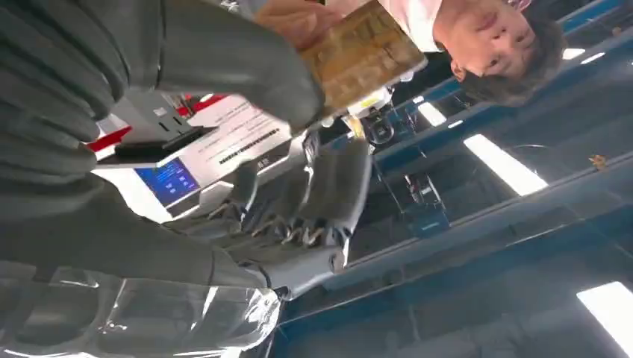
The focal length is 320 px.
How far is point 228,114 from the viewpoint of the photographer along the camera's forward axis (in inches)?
260.75

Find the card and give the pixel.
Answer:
(365, 53)

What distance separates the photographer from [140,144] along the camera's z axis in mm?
1332
